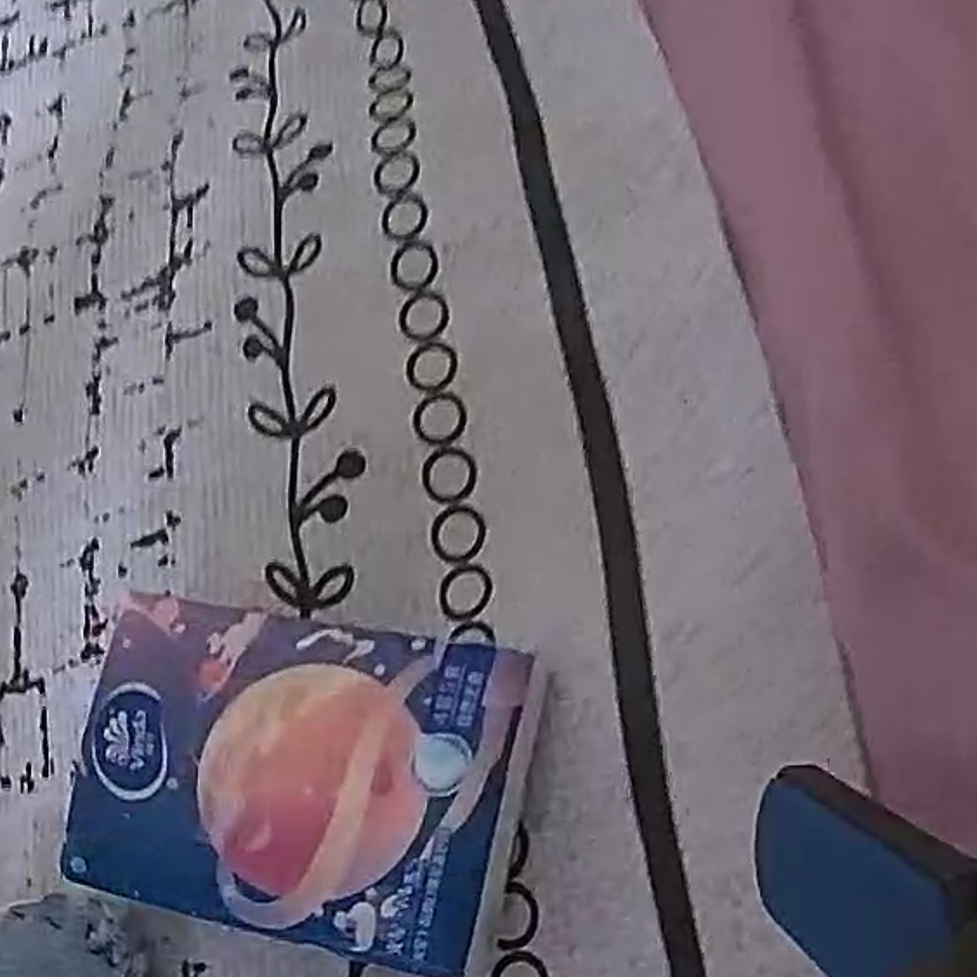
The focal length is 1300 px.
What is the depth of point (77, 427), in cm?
27.5
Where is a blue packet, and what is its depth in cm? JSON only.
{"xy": [306, 783], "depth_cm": 19.1}
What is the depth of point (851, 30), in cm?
20.6
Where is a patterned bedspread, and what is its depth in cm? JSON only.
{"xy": [191, 179], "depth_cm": 29.5}
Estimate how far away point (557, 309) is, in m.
0.235
